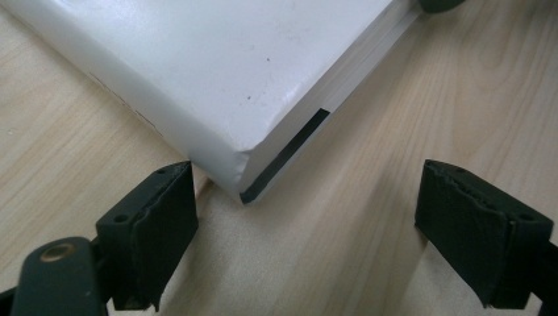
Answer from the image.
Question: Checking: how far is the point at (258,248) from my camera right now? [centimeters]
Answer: 9.9

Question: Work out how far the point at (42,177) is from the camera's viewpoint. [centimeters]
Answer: 11.0

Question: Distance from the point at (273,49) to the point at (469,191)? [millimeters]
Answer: 68

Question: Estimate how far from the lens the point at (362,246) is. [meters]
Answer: 0.099

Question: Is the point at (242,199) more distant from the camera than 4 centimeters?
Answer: Yes.

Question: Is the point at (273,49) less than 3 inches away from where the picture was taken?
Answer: No.

